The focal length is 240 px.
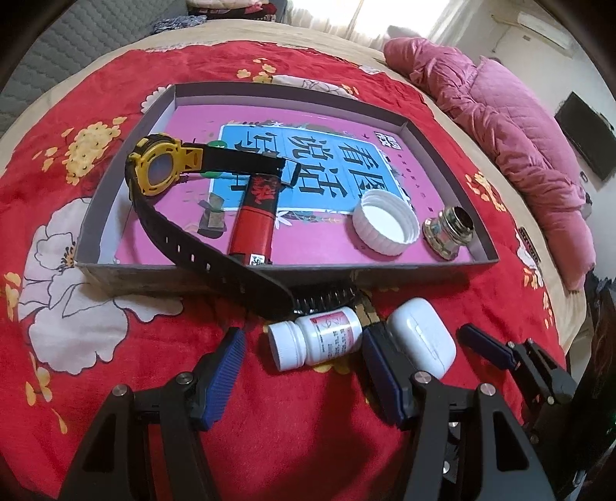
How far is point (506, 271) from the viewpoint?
0.207 metres

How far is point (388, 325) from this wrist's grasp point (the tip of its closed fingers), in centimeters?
5.5

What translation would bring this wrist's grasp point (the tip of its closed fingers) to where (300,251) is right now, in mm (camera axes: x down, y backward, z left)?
(-46, -13, 3)

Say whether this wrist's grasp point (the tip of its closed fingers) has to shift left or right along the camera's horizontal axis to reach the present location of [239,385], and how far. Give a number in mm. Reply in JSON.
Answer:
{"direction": "left", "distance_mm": 33}

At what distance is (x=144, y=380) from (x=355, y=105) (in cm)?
32.8

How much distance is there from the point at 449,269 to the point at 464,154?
1.343 ft

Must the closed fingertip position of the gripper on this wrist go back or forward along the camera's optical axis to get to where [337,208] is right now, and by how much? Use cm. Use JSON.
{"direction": "forward", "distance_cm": 3.8}

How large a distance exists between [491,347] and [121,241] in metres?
0.270

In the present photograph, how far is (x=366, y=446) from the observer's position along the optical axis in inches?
4.00

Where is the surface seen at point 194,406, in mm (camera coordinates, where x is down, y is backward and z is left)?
(46, -63, 37)

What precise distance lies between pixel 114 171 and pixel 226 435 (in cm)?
16.9

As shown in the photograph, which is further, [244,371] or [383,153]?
[383,153]

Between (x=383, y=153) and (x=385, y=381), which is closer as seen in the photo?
(x=385, y=381)

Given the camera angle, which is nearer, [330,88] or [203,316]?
[203,316]

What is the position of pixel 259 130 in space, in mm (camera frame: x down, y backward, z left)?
(-131, -194, 44)

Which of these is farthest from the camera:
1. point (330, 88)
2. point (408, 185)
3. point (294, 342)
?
point (330, 88)

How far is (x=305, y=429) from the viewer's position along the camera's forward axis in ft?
0.331

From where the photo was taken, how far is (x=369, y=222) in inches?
5.80

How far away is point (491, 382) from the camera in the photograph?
13.9cm

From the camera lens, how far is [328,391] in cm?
11.5

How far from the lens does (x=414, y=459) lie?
4.0 centimetres

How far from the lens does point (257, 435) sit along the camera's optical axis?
93 mm

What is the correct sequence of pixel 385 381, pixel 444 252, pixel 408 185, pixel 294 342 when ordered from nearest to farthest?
1. pixel 385 381
2. pixel 294 342
3. pixel 444 252
4. pixel 408 185

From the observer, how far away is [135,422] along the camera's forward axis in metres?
0.053

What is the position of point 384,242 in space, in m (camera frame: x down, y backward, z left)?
(-0.018, -0.148, -0.052)

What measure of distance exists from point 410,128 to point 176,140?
0.282m

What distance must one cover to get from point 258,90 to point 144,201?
0.205m
